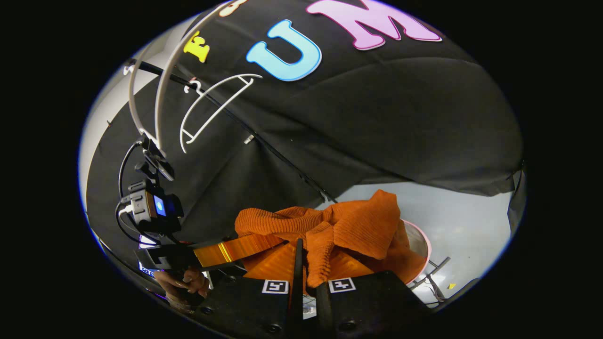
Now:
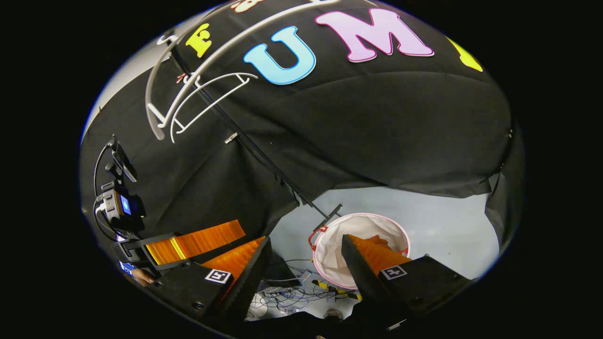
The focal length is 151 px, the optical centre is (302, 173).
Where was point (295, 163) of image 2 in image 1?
[318, 159]
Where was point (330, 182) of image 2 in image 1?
[356, 178]
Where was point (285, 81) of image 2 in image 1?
[294, 77]
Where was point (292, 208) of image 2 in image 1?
[317, 205]
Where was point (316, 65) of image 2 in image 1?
[323, 57]
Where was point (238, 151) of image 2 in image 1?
[258, 151]
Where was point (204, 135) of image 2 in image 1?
[222, 138]
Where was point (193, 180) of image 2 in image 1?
[215, 182]
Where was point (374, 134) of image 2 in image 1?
[396, 127]
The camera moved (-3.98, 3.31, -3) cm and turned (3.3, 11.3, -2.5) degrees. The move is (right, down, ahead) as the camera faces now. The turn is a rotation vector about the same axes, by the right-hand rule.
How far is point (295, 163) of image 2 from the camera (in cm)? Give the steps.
Same point in image 1: (318, 159)
Lens distortion: small
Without the rotation = (318, 159) rotated by (-3.3, -11.3, 2.5) degrees = (289, 168)
Parallax in x = 289 − 295 = -6 px, too small to triangulate
Estimated depth ≈ 106.0 cm
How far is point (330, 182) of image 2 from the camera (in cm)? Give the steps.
Same point in image 1: (356, 178)
Lens distortion: small
Without the rotation = (356, 178) rotated by (-3.3, -11.3, 2.5) degrees = (324, 188)
Parallax in x = 324 − 330 = -6 px, too small to triangulate
Estimated depth ≈ 114.3 cm
